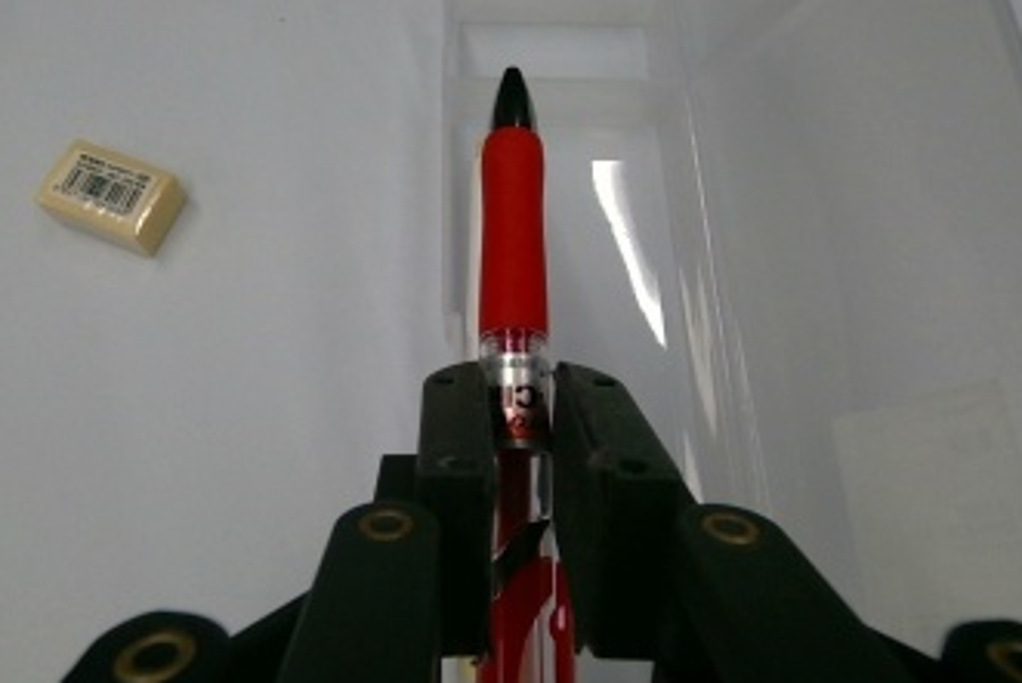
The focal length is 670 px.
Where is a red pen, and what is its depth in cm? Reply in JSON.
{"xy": [526, 669], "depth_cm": 8.3}
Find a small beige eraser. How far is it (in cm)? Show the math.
Pixel: (106, 193)
Edges: (50, 170), (174, 220)
Size in pixels = sqrt((174 - 50)^2 + (220 - 170)^2) = 134 px
Physical size ≈ 3.6 cm
Distance = focal length * physical size / size in pixels = 670 * 3.6 / 134 = 18.0 cm
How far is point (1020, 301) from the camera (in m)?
0.11
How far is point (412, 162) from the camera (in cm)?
20.7
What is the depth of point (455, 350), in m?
0.19
